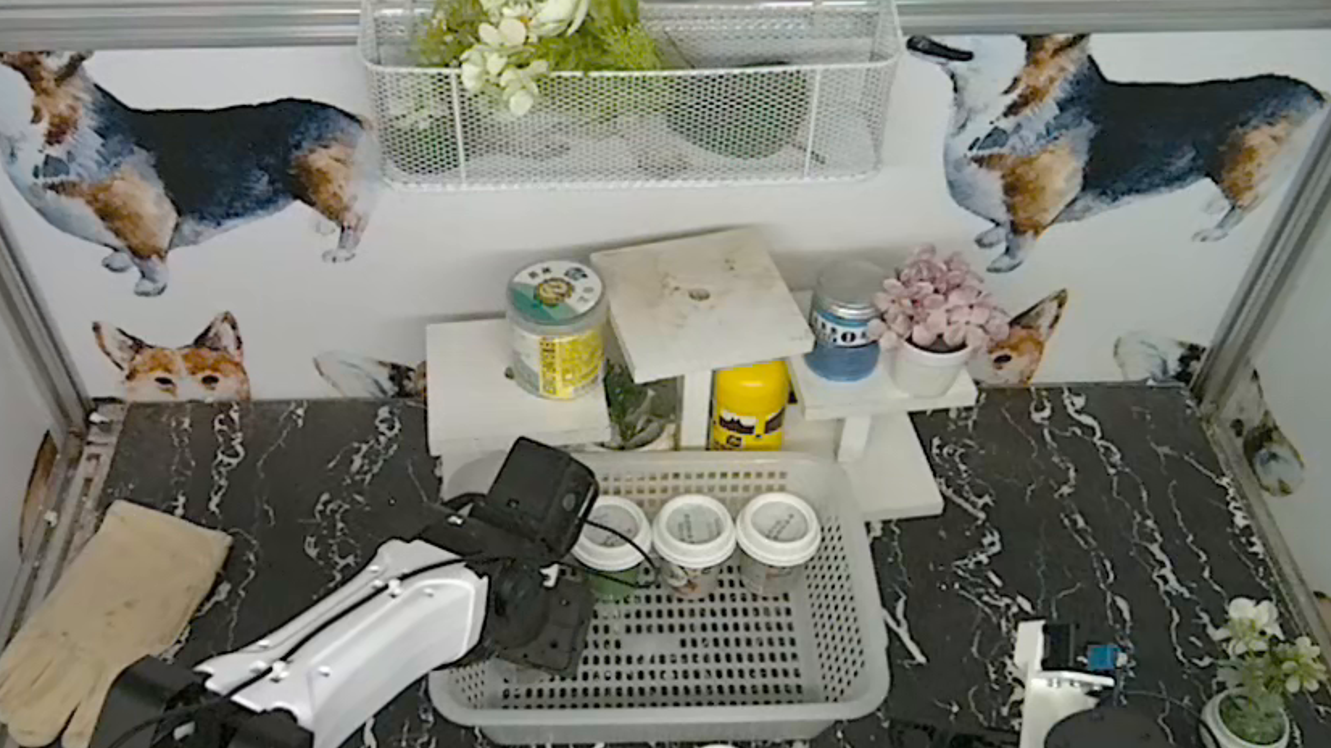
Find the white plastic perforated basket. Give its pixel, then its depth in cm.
(737, 656), 103.7 cm
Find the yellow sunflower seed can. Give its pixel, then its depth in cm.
(558, 310), 96.4 cm
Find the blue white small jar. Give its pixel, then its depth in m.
(845, 342), 0.994 m
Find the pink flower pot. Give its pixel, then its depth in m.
(935, 316), 0.942 m
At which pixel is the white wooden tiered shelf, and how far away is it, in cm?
(684, 310), 98.7 cm
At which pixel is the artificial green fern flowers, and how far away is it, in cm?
(522, 7), 81.1 cm
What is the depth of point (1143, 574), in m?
1.100
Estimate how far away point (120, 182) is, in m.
1.076
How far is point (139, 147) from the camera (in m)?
1.053
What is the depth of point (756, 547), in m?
1.017
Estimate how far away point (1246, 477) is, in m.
1.231
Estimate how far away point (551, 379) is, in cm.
99.8
